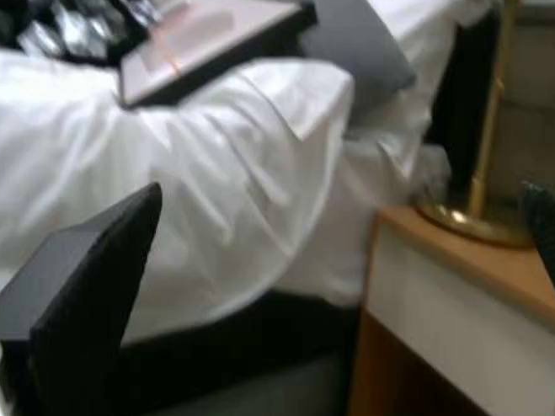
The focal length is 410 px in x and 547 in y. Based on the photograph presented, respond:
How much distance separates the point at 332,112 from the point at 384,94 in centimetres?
22.4

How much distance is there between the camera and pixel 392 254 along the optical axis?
2.519ft

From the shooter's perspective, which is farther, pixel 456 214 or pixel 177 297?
pixel 456 214

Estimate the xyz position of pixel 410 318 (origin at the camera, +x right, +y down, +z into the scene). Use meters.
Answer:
(0.241, 0.150, 0.736)

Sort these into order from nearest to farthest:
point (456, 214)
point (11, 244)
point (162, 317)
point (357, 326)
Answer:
point (11, 244), point (162, 317), point (456, 214), point (357, 326)

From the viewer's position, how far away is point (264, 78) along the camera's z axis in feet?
2.023

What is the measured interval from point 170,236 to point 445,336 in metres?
0.458

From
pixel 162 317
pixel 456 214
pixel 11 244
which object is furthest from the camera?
pixel 456 214

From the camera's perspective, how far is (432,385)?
1.005 meters

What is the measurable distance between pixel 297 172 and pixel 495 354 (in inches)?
14.14

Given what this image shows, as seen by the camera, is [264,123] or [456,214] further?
[456,214]

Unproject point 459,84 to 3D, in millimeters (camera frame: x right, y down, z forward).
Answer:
(432, -220, 936)

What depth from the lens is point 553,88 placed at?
0.801 metres

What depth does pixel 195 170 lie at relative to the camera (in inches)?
21.49

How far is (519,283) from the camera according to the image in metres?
0.568

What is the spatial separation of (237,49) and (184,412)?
45.1 cm

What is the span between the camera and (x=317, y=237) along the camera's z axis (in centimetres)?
74.3

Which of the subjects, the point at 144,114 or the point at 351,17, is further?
the point at 351,17

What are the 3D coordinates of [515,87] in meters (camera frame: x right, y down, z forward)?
(0.528, -0.200, 0.863)

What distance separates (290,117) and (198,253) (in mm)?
193

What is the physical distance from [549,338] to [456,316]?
14.2cm

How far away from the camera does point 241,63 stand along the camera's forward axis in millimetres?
662

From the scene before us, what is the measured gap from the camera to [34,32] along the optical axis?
0.895 metres
